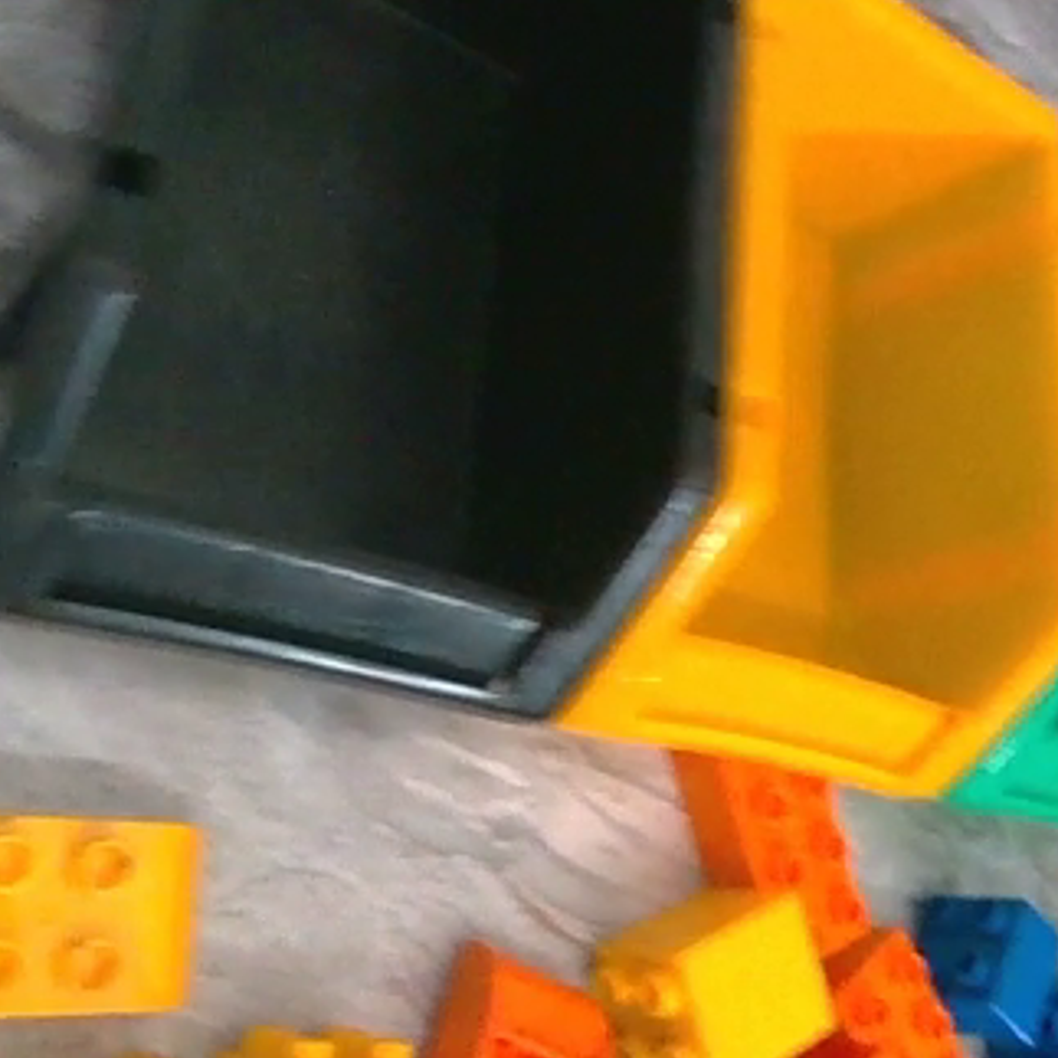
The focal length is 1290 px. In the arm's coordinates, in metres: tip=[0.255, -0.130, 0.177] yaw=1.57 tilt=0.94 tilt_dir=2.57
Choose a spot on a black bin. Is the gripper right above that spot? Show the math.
Black bin: pixel (358, 345)
Going straight down, the gripper lands at: (18, 936)
Gap right in the picture ≈ 0.063 m
Gap up in the picture ≈ 0.124 m
Picture right, in the arm's axes = (cos(yaw), sin(yaw)) = (cos(1.57), sin(1.57)) = (0.001, 1.000)
Picture up, in the arm's axes = (-sin(yaw), cos(yaw)) = (-1.000, 0.001)
Move = gap right · picture right + gap up · picture up = 0.063 · (0.001, 1.000) + 0.124 · (-1.000, 0.001) = (-0.124, 0.063) m
Target = tip + move = (0.255, -0.130) + (-0.124, 0.063) = (0.131, -0.067) m
Distance to move = √((-0.124)² + 0.063²) = 0.139 m
Lined up (within 0.02 m)? 0.139 ≥ 0.02, so no
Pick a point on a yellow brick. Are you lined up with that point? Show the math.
Yellow brick: pixel (715, 994)
Going straight down, the gripper lands at: (18, 936)
Gap right in the picture ≈ 0.142 m
Gap up in the picture ≈ -0.013 m
Picture right, in the arm's axes = (cos(yaw), sin(yaw)) = (cos(1.57), sin(1.57)) = (0.001, 1.000)
Picture up, in the arm's axes = (-sin(yaw), cos(yaw)) = (-1.000, 0.001)
Move = gap right · picture right + gap up · picture up = 0.142 · (0.001, 1.000) + (-0.013) · (-1.000, 0.001) = (0.013, 0.142) m
Target = tip + move = (0.255, -0.130) + (0.013, 0.142) = (0.268, 0.012) m
Distance to move = √(0.013² + 0.142²) = 0.143 m
Lined up (within 0.02 m)? 0.143 ≥ 0.02, so no
